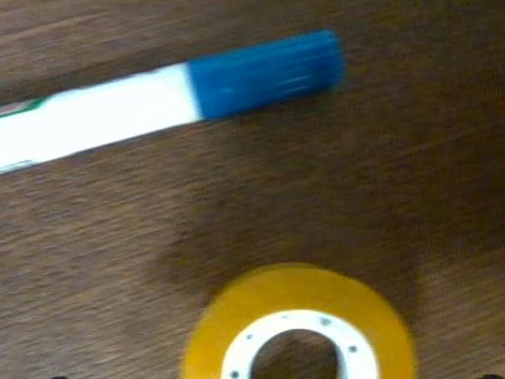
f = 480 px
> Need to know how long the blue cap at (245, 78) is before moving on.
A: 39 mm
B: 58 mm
A
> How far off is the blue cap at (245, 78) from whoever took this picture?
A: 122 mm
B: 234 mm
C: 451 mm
A
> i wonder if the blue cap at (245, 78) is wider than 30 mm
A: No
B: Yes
A
